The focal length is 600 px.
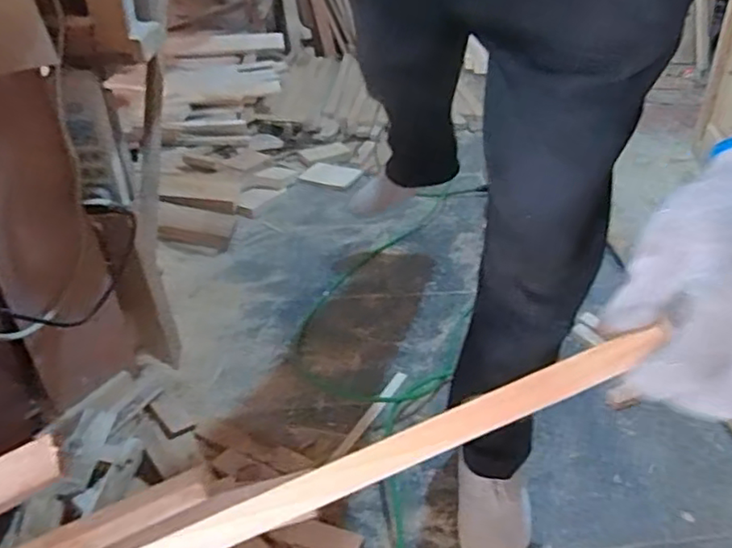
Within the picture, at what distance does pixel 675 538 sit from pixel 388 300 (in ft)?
2.202

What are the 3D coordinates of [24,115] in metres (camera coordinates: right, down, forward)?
(-0.414, -0.199, 0.821)

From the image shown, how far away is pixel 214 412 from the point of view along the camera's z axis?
104.3 cm

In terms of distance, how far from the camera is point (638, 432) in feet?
3.021

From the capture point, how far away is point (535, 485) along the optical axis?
874 millimetres

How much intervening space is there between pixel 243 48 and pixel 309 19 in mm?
326

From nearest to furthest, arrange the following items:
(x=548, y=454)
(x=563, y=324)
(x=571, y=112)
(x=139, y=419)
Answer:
(x=571, y=112), (x=563, y=324), (x=548, y=454), (x=139, y=419)

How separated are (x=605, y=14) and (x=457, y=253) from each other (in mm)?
951

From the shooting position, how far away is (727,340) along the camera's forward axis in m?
0.258

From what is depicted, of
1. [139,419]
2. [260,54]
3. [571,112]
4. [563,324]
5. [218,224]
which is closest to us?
[571,112]

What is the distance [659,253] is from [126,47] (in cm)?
72.0

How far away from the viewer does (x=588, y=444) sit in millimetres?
918

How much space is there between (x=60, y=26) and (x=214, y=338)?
58.5cm

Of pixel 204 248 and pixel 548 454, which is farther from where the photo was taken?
pixel 204 248

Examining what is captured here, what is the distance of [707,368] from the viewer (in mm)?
260

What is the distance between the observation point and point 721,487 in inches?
32.19

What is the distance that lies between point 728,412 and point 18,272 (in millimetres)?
859

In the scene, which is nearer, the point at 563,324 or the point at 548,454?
the point at 563,324

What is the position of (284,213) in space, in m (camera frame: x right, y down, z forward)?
(-0.189, -0.152, 1.541)

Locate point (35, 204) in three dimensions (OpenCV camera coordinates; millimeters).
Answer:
(-423, -94, 867)

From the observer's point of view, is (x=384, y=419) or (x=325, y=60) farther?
(x=325, y=60)

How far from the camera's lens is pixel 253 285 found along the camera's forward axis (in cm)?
131.2

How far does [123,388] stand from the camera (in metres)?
1.011
